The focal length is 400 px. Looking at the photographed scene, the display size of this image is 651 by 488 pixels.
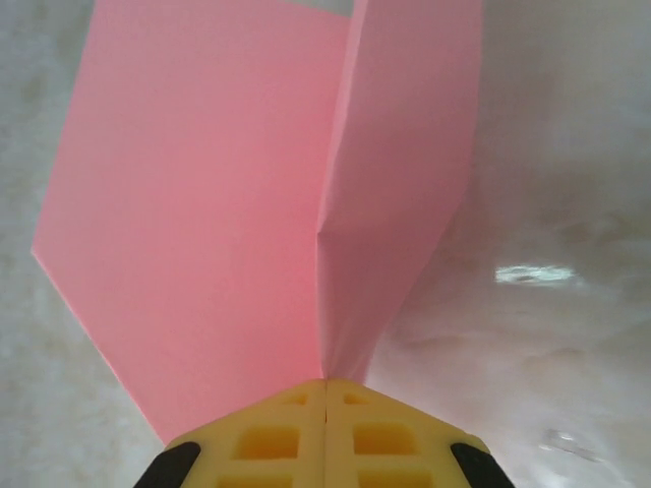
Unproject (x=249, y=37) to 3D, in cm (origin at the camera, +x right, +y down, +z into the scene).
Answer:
(-4.0, -11.1, 20.8)

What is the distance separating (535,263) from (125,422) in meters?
0.280

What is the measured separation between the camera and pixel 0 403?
410mm

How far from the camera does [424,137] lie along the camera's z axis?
161mm

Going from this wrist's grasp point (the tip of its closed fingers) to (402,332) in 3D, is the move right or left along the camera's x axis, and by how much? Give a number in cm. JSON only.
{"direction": "right", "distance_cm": 3.0}

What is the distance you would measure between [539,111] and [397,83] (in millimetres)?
57

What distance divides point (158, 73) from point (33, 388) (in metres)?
0.320

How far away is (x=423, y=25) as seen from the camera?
0.527 ft

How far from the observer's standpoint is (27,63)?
1.273ft

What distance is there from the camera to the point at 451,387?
0.494 feet

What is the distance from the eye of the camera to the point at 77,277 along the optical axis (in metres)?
0.256

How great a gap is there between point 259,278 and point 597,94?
15.5cm

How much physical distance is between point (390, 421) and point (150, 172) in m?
0.212

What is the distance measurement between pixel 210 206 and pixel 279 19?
102 mm

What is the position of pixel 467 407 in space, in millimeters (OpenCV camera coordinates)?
(52, 59, 147)

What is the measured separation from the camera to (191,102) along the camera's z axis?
0.728ft

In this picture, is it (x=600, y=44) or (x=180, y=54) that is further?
(x=180, y=54)

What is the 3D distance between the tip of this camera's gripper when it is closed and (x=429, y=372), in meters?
0.075

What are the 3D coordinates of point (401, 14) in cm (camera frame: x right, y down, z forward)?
(3.1, -9.7, 16.5)

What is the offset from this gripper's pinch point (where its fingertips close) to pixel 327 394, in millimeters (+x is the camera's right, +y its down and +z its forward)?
(0, -6, -13)

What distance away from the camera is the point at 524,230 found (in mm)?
138

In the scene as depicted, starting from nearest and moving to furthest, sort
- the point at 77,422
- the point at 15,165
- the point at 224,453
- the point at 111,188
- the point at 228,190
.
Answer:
the point at 224,453 → the point at 228,190 → the point at 111,188 → the point at 77,422 → the point at 15,165

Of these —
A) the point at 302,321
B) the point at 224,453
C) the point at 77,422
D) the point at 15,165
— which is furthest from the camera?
the point at 15,165

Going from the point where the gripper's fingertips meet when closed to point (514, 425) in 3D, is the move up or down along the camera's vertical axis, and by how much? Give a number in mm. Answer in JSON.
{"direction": "down", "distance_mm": 26}

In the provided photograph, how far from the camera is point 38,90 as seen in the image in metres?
0.372

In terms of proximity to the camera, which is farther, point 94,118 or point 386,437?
point 94,118

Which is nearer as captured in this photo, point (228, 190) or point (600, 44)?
point (600, 44)
